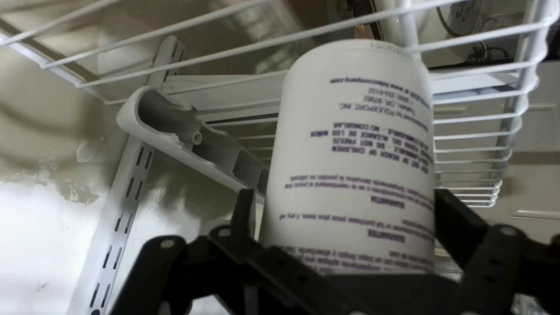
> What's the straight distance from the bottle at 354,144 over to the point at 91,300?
26.6 cm
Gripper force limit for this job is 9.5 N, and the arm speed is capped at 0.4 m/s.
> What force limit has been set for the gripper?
9.5 N
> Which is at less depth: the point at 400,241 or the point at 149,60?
the point at 400,241
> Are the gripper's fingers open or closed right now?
Partly open, around the container
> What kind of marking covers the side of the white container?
It is covered in lines of small dark printed text.
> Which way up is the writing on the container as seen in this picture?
The writing appears upside down.
